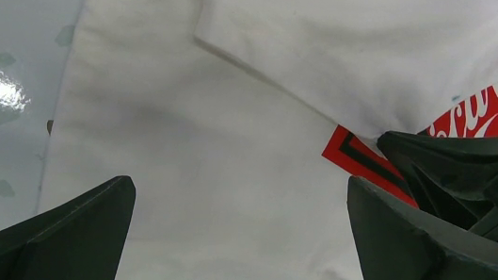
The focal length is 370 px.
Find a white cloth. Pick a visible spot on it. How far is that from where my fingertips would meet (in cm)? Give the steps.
Where the fingertips would meet: at (238, 183), depth ≈ 14.8 cm
White cloth: at (239, 256), depth ≈ 23.8 cm
Ahead = object depth - fingertip depth = 23.8 - 14.8 = 9.0 cm
Right of the fingertips ≈ -0.5 cm
Down from the fingertips ≈ 6.3 cm
Straight-line distance = √(ahead² + right² + down²) = √(9.0² + (-0.5)² + 6.3²) = 11.0 cm
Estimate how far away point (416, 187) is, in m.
0.231
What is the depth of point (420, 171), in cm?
21.8
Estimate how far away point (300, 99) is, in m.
0.224
